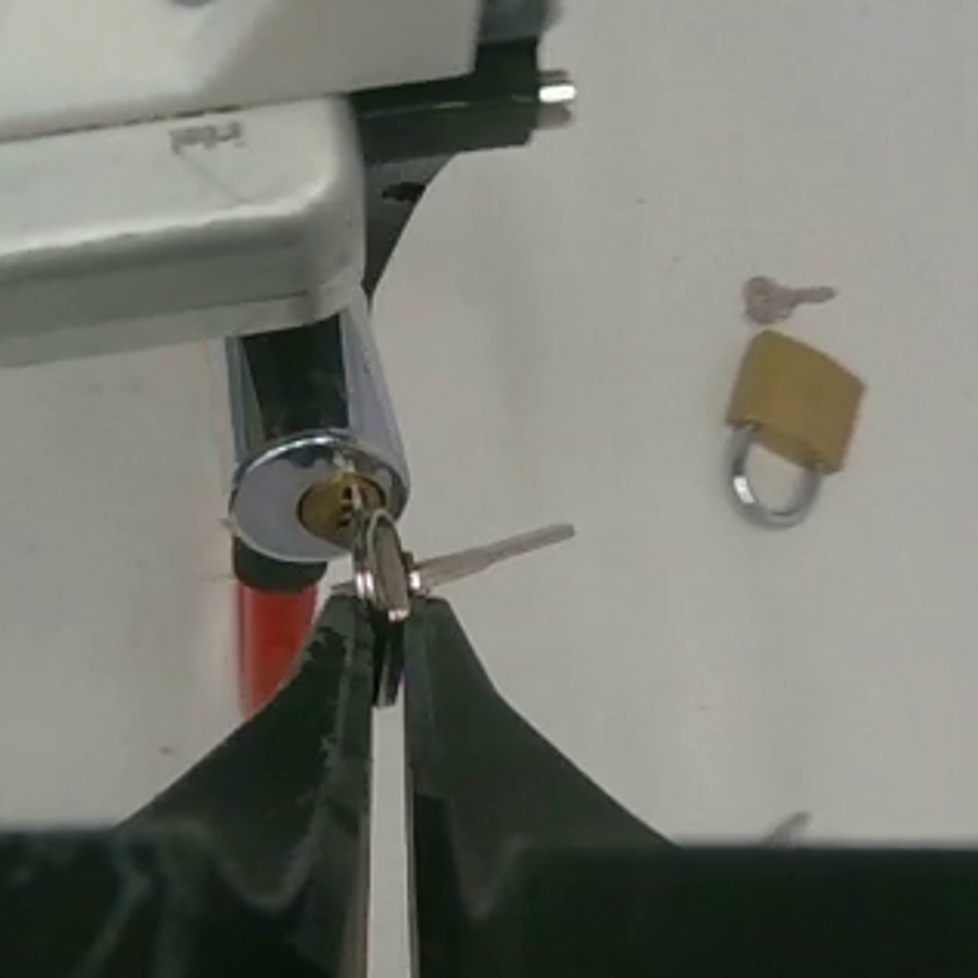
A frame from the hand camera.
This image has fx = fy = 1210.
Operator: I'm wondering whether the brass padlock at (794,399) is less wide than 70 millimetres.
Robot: yes
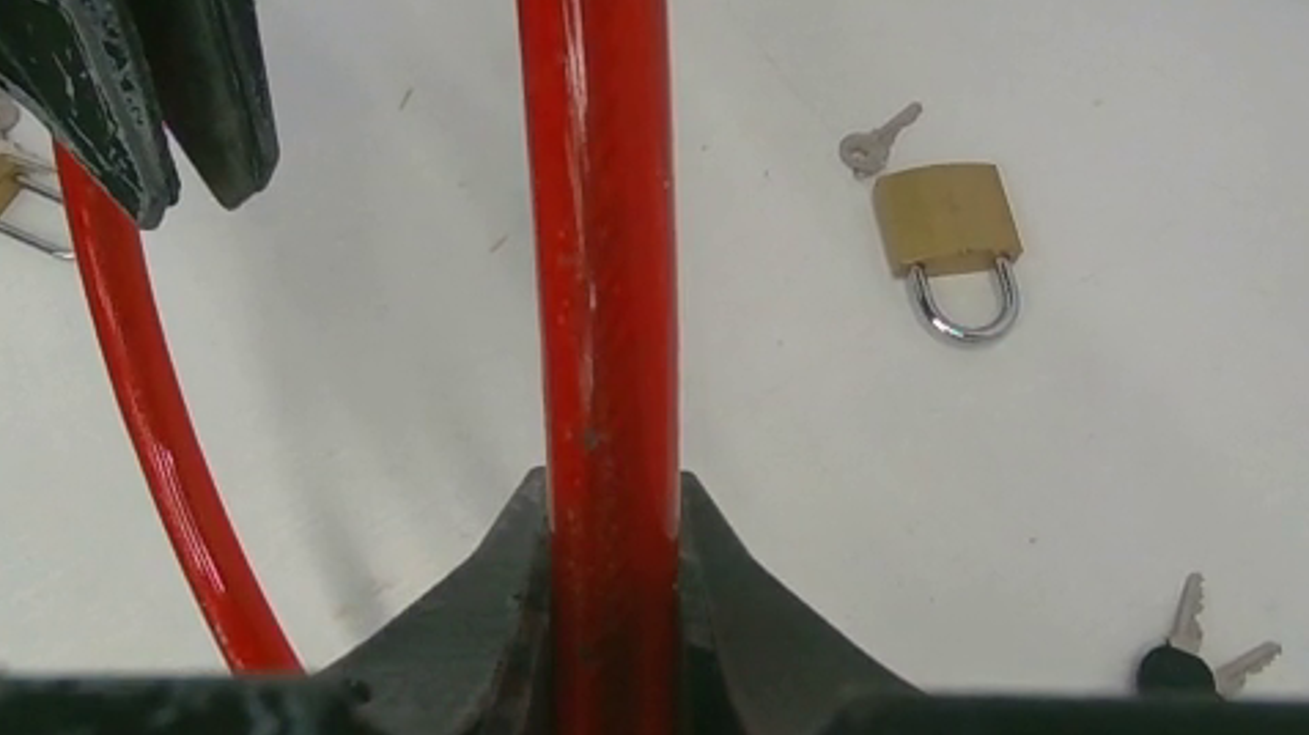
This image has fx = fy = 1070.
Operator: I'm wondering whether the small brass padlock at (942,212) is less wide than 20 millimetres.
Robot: no
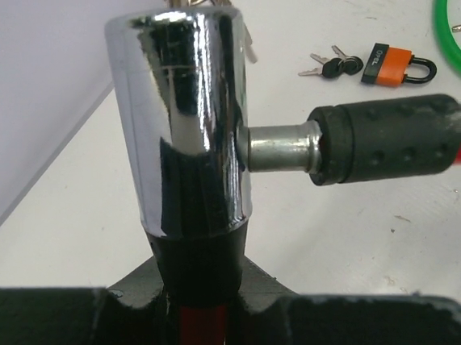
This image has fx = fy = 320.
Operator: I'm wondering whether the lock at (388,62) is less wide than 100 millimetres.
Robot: yes
